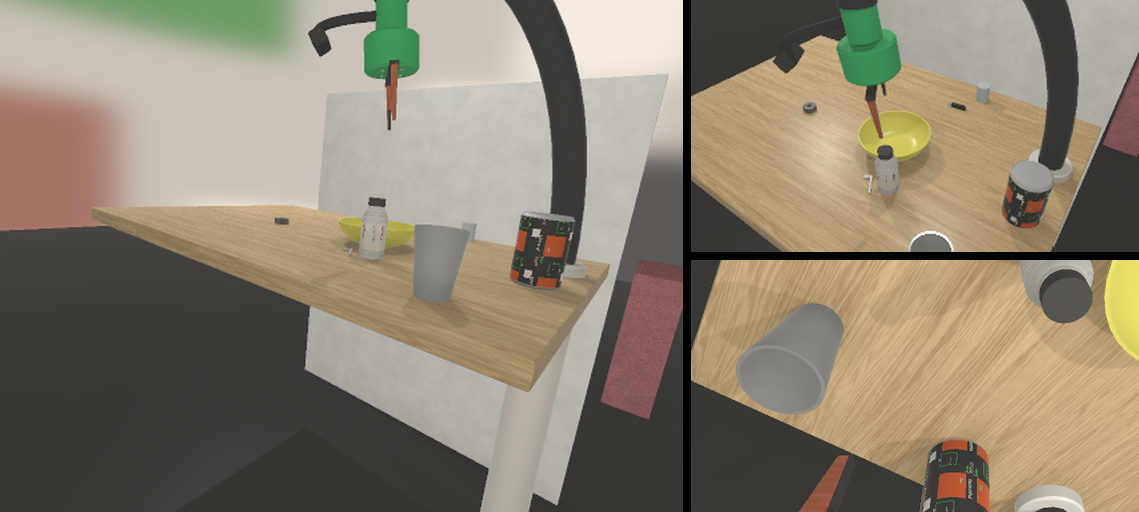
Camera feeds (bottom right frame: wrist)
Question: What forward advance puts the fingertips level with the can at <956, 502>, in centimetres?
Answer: 15.9

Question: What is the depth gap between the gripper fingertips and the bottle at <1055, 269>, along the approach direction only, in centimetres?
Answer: 12.9

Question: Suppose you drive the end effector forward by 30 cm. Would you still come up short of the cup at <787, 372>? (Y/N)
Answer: N

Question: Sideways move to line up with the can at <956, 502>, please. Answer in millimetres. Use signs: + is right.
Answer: -24

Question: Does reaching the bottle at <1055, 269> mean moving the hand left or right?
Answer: right

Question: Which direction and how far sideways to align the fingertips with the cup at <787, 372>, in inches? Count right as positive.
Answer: -6.8

